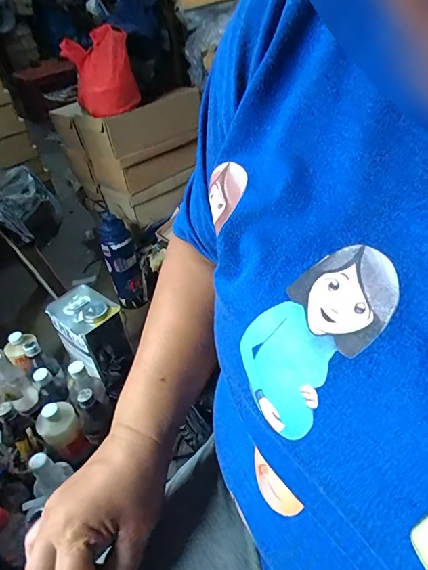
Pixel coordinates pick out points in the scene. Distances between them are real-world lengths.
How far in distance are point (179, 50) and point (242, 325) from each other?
45.15 inches

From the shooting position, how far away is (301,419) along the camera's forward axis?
165mm

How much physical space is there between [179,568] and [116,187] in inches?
42.56

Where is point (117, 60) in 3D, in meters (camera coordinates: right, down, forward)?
(-0.232, -0.539, 0.939)

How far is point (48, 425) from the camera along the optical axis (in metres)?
0.74

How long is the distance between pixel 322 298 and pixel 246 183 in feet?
0.26

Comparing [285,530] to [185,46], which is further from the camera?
[185,46]

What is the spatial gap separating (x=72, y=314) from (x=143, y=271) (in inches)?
11.60

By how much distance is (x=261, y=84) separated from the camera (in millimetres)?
190

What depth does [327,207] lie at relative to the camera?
0.18 metres

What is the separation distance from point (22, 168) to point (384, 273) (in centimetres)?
178.5

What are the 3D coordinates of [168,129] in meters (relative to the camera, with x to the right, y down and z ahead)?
(-0.131, -0.445, 1.120)

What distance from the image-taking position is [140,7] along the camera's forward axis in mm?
1040

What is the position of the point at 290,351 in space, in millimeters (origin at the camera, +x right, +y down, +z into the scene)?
(34, 29, 171)

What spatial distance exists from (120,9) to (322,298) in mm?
1158

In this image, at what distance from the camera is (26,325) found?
131.7cm

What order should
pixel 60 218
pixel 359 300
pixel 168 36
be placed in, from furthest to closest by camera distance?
1. pixel 60 218
2. pixel 168 36
3. pixel 359 300

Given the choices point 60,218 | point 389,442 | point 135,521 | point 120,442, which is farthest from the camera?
point 60,218

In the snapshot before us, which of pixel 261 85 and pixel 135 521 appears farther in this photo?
pixel 135 521

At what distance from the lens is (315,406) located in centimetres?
16.0

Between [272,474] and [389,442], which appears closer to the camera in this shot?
[389,442]

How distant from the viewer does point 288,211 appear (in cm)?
19.1

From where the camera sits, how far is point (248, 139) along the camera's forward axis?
209 mm
